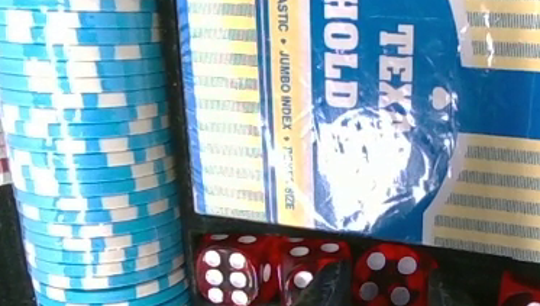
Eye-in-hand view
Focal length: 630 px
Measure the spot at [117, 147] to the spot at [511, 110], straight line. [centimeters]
About 8.7 cm

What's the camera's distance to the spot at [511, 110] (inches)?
About 4.6 in

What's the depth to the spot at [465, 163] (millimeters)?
About 123 mm

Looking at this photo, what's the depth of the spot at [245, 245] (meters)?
About 0.158 m

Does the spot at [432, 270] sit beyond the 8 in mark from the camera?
No

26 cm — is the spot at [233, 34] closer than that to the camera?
Yes

